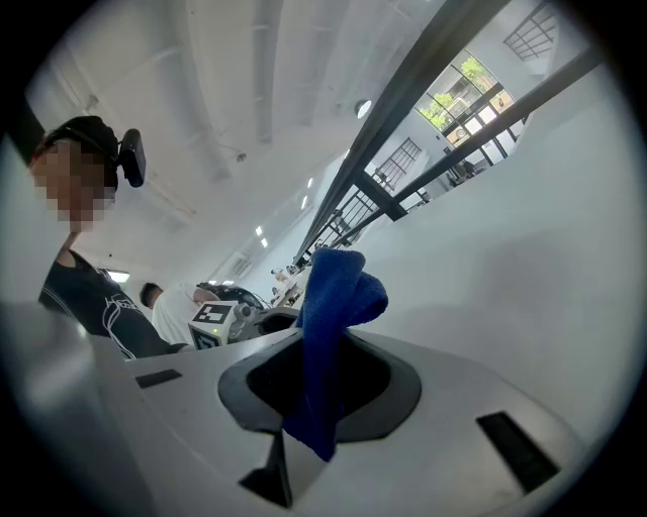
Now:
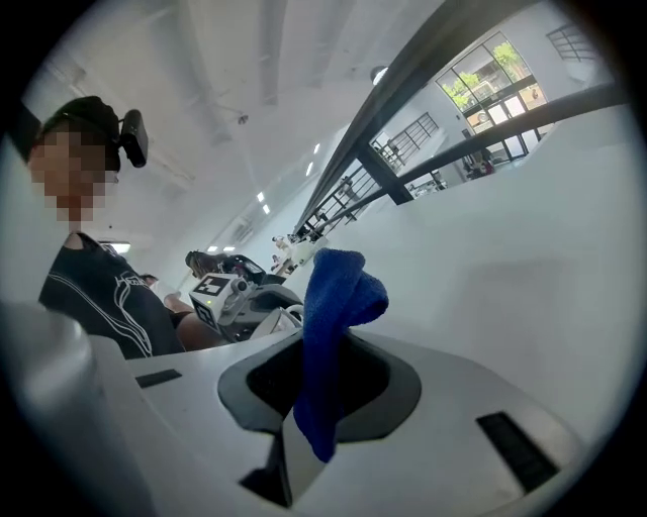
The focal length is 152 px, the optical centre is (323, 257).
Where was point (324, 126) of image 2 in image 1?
[315, 162]
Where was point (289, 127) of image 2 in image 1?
[284, 164]
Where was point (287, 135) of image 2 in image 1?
[282, 172]
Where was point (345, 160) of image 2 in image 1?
[344, 184]
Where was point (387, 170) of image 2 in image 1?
[382, 191]
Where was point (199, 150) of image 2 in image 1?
[200, 186]
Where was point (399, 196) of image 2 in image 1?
[395, 213]
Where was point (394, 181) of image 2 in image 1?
[389, 200]
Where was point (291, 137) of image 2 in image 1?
[286, 173]
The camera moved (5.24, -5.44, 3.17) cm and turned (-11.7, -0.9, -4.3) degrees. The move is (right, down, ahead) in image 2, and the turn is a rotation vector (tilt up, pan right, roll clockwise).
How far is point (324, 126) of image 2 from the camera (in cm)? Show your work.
In image 1: (315, 162)
Lens distortion: too large to triangulate
Depth ≈ 372.6 cm
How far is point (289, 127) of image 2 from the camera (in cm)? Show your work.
In image 1: (284, 164)
Lens distortion: too large to triangulate
Depth ≈ 329.4 cm
